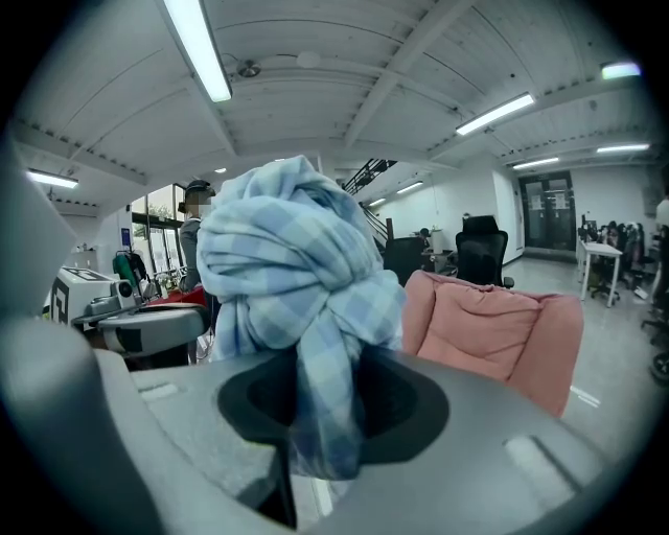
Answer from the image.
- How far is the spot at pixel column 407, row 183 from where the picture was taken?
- 4.81m, roughly.
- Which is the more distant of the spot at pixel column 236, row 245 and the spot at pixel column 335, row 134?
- The spot at pixel column 335, row 134 is farther.
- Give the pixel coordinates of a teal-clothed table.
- There isn't a teal-clothed table in this view.
